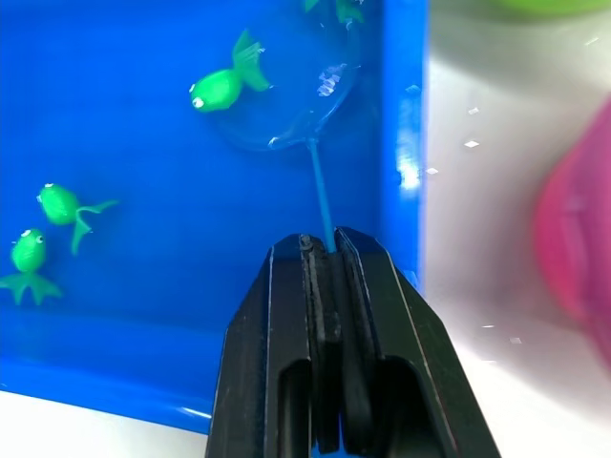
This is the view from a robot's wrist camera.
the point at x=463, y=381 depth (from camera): 5.7cm
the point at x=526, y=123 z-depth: 16.2cm
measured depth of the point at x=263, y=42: 15.5cm
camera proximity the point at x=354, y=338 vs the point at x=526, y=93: the point at x=354, y=338
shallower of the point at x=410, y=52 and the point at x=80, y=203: the point at x=410, y=52
